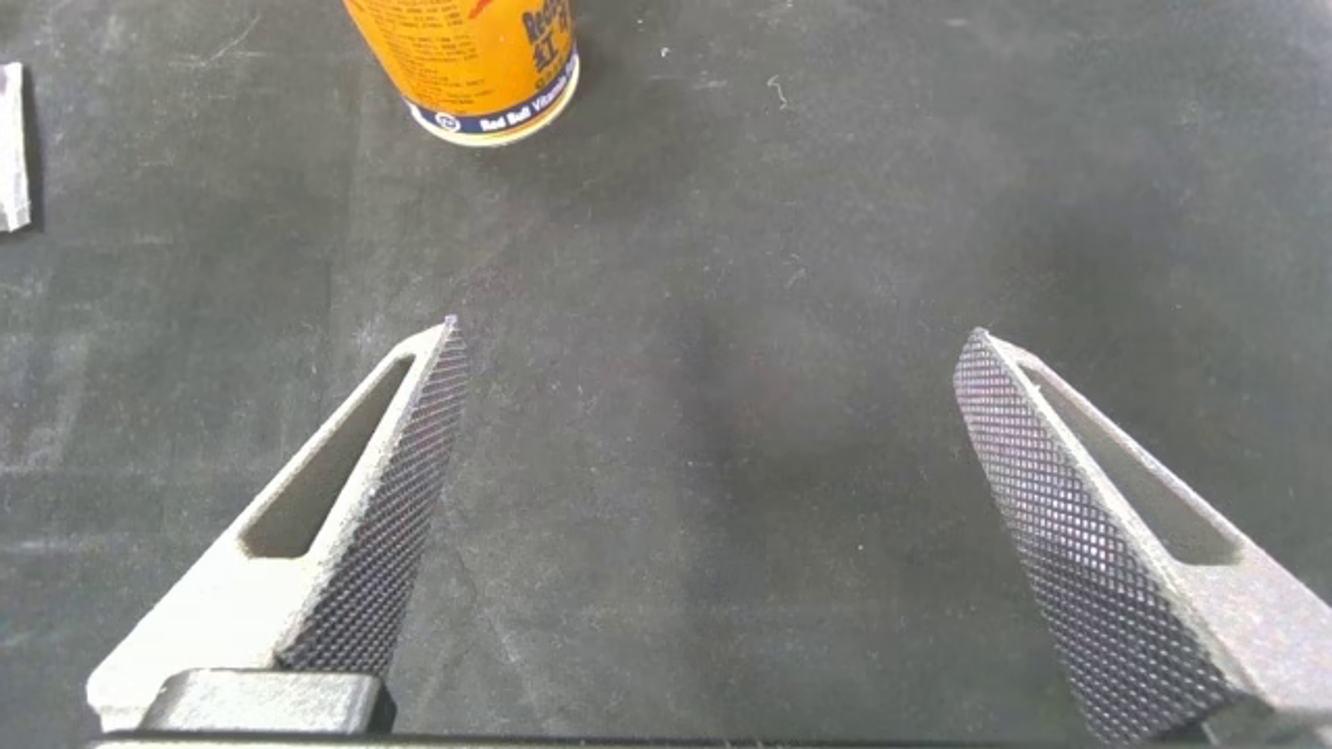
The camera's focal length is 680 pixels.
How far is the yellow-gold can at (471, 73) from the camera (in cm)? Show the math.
Physical span ~ 6.3 cm
Edge pixels: (386, 73), (579, 73)
Apparent span = 579 - 386 = 193 px
Depth = focal length * physical span / apparent span = 680 * 6.3 / 193 = 22.2 cm
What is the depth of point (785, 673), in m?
0.18
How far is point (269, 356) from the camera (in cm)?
21.4
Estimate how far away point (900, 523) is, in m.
0.19
